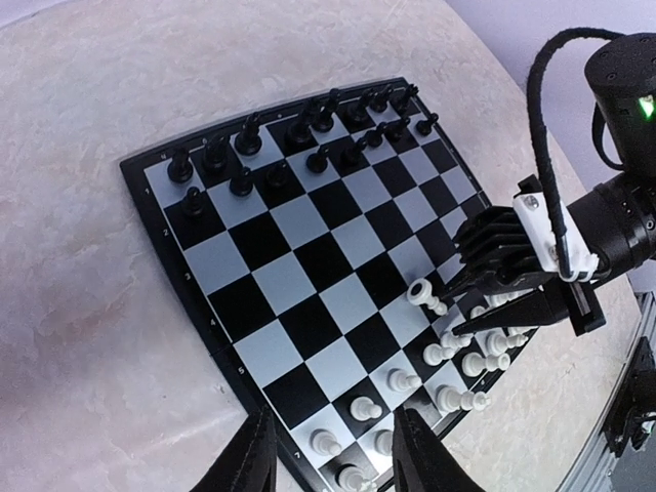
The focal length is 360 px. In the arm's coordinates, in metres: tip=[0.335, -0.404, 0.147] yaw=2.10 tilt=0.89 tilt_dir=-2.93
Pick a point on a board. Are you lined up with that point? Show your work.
Board: at (290, 276)
Going straight down, the gripper lands at: (255, 400)
Error right in the image ~ 0.017 m
Error up in the image ~ 0.079 m
Image right, in the arm's axes = (cos(yaw), sin(yaw)) = (cos(2.10), sin(2.10)) = (-0.505, 0.863)
Image up, in the arm's axes = (-sin(yaw), cos(yaw)) = (-0.863, -0.505)
Move = error right * image right + error up * image up = 0.017 * (-0.505, 0.863) + 0.079 * (-0.863, -0.505) = (-0.077, -0.025) m
New position = tip + move = (0.335, -0.404) + (-0.077, -0.025) = (0.258, -0.429) m
Distance to move = sqrt((-0.077)**2 + (-0.025)**2) = 0.081 m
Lined up (within 0.02 m)? 0.081 >= 0.02, so no
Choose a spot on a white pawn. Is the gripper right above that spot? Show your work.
White pawn: at (420, 292)
Going straight down, the gripper lands at: (255, 400)
Error right in the image ~ 0.108 m
Error up in the image ~ 0.071 m
Image right, in the arm's axes = (cos(yaw), sin(yaw)) = (cos(2.10), sin(2.10)) = (-0.505, 0.863)
Image up, in the arm's axes = (-sin(yaw), cos(yaw)) = (-0.863, -0.505)
Move = error right * image right + error up * image up = 0.108 * (-0.505, 0.863) + 0.071 * (-0.863, -0.505) = (-0.116, 0.057) m
New position = tip + move = (0.335, -0.404) + (-0.116, 0.057) = (0.219, -0.347) m
Distance to move = sqrt((-0.116)**2 + 0.057**2) = 0.129 m
Lined up (within 0.02 m)? 0.129 >= 0.02, so no
